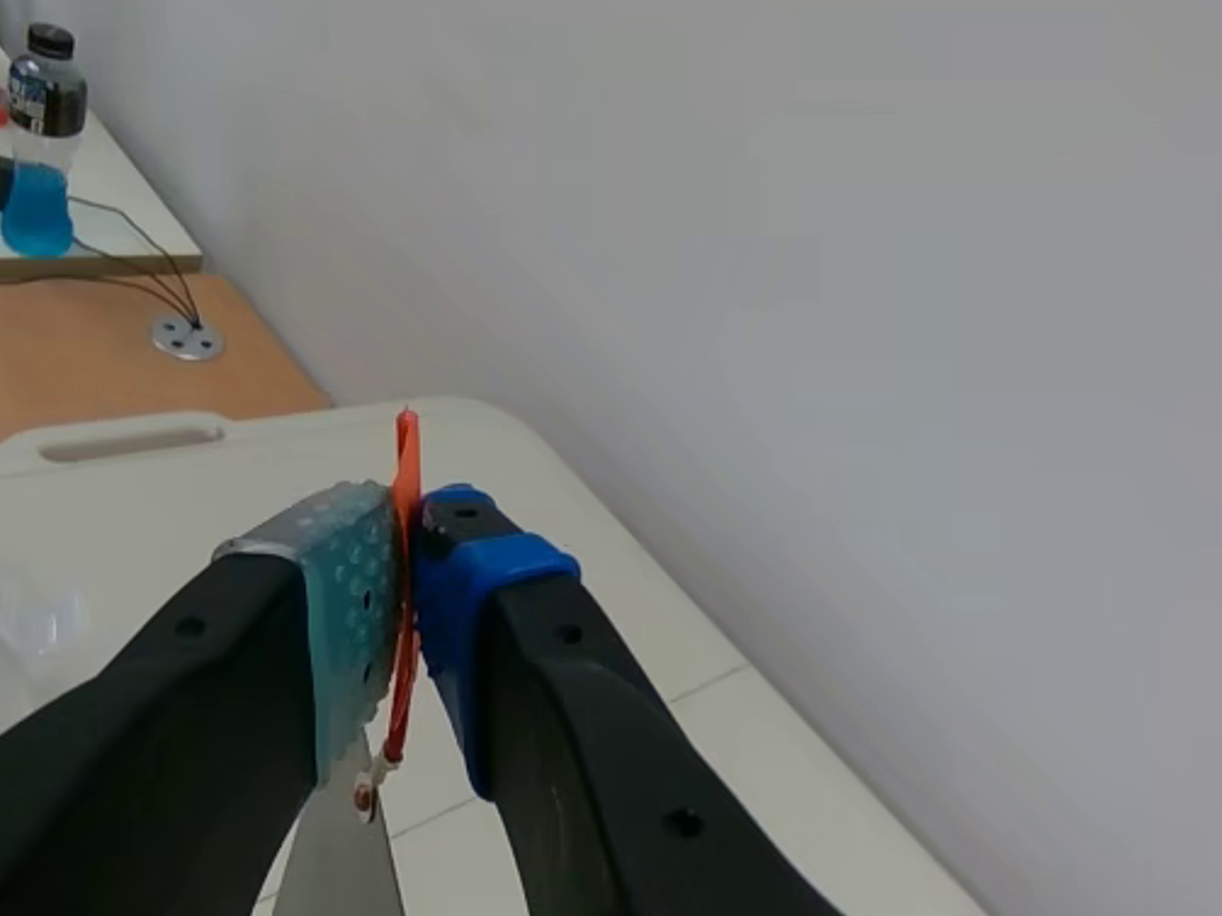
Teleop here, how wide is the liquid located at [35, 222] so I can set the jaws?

Roughly 6.3 cm.

